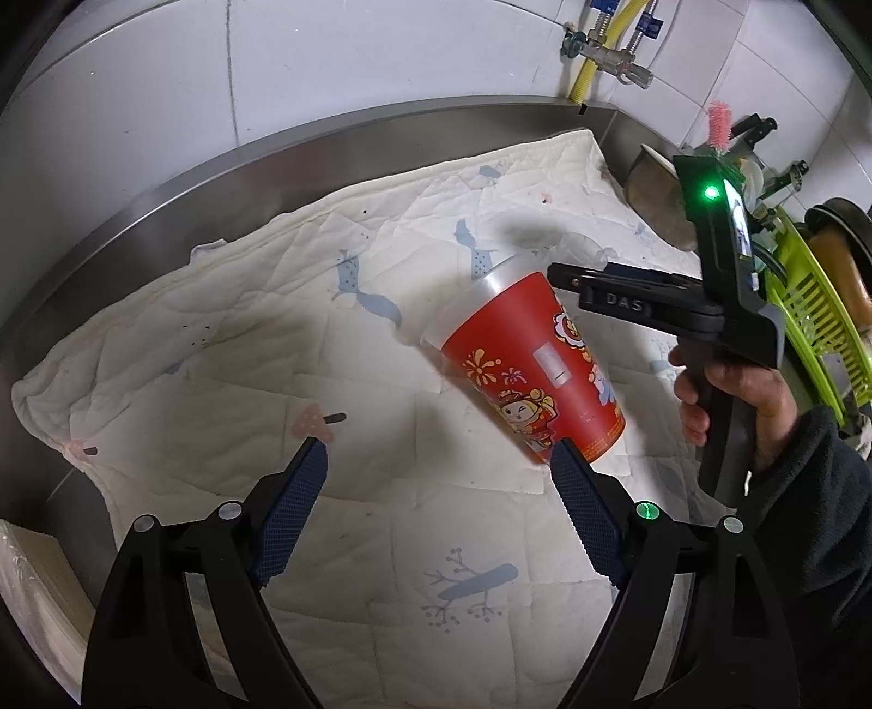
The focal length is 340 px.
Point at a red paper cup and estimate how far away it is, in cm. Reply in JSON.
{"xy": [510, 333], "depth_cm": 16.5}
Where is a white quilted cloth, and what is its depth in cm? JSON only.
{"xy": [189, 390], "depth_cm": 16.9}
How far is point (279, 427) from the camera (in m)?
0.18
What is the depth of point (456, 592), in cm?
15.4
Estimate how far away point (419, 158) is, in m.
0.24
